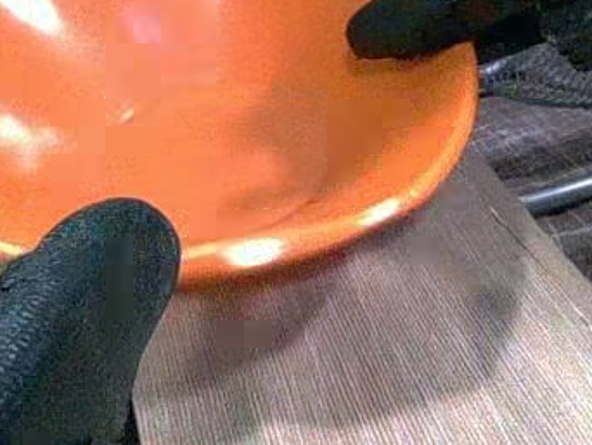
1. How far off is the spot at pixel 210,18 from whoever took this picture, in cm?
31.3cm.
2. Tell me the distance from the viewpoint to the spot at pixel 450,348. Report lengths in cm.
19.8cm.
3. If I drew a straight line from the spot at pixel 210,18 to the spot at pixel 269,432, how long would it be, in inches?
7.7in.
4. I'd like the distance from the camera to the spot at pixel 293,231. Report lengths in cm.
17.2cm.
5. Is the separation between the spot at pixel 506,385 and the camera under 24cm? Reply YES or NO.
YES.
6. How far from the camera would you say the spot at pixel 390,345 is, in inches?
7.9in.
